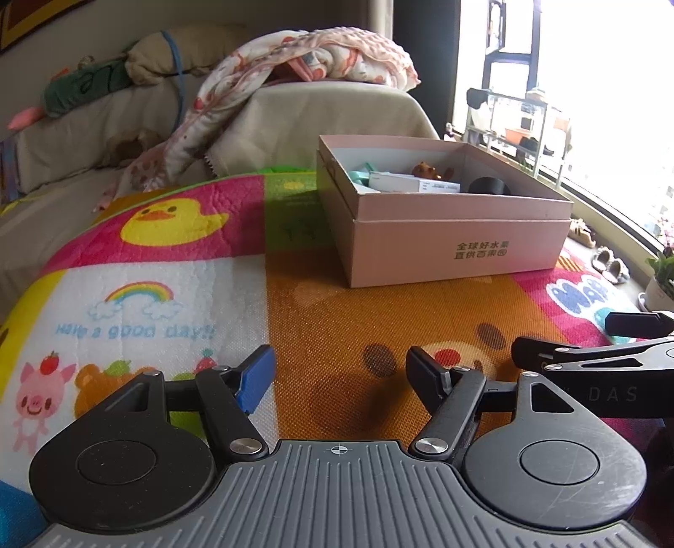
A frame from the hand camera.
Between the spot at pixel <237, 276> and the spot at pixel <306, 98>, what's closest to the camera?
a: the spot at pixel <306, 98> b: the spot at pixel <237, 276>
b: the spot at pixel <237, 276>

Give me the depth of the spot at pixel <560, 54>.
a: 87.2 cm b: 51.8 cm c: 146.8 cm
c: 146.8 cm

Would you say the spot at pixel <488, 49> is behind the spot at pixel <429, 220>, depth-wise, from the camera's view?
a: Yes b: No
a: Yes

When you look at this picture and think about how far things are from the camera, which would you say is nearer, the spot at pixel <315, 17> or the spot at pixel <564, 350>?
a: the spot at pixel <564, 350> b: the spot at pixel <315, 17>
a: the spot at pixel <564, 350>

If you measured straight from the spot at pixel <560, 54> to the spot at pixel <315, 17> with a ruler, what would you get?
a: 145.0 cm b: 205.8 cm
b: 205.8 cm

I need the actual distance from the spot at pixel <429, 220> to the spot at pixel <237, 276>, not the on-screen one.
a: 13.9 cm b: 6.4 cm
a: 13.9 cm

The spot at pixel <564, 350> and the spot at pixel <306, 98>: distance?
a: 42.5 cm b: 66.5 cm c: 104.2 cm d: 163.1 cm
a: 42.5 cm

